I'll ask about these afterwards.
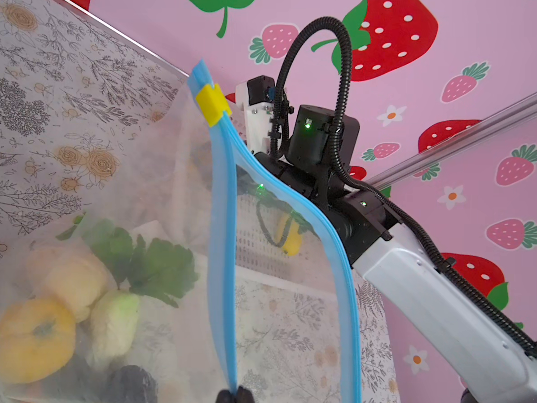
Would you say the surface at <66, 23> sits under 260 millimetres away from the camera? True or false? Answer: False.
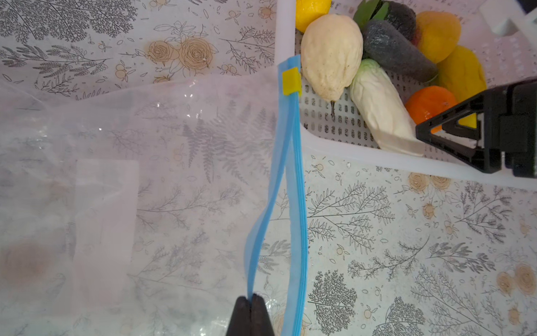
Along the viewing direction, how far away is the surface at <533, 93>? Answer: Estimated at 185 millimetres.
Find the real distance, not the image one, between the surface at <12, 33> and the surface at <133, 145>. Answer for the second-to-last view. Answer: My estimate is 206 millimetres.
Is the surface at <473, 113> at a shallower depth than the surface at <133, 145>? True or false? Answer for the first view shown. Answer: False.
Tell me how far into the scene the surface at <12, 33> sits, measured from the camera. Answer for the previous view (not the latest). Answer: 403 millimetres, roughly.
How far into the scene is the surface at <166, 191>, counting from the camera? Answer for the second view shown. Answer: The surface at <166, 191> sits about 252 millimetres away.
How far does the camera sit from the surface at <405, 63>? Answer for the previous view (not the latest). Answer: Approximately 686 millimetres.
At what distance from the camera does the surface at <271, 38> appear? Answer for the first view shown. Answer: The camera is 607 millimetres from the surface at <271, 38>.
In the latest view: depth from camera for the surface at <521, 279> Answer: 368 millimetres or so.
